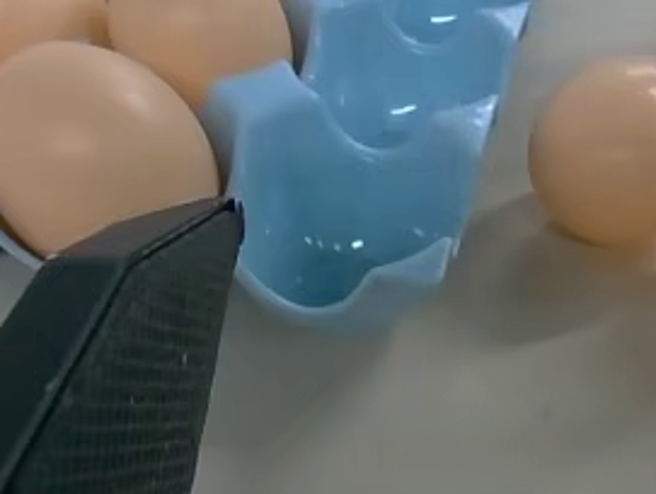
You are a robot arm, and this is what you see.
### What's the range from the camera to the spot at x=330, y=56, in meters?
~0.222 meters

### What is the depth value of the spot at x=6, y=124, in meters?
~0.180 meters

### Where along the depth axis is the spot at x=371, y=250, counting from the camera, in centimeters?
~18.7 centimeters

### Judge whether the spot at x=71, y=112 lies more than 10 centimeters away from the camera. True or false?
true

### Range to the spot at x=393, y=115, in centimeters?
~22.1 centimeters

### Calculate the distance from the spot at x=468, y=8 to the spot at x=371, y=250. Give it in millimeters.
~101 millimeters

